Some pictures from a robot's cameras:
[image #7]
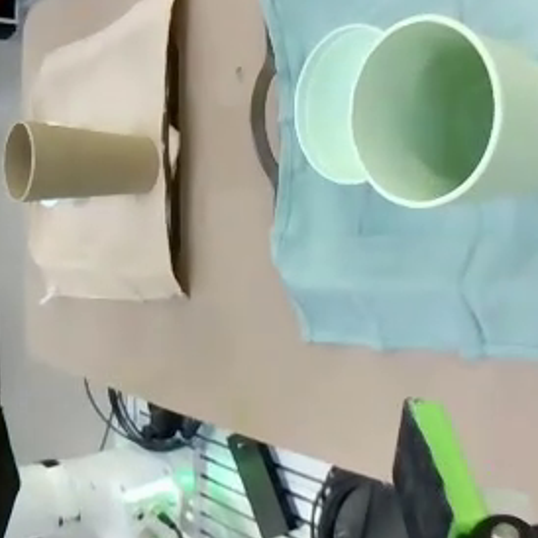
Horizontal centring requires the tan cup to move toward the right.
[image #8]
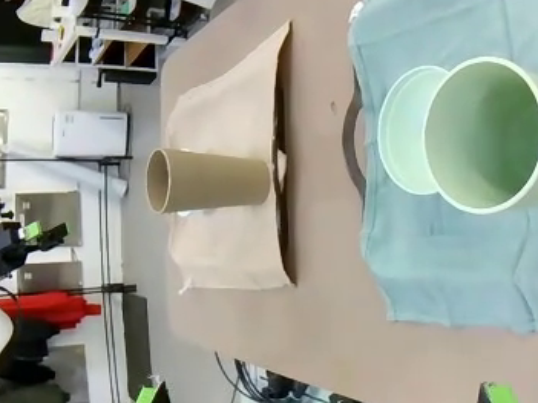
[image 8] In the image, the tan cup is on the left.
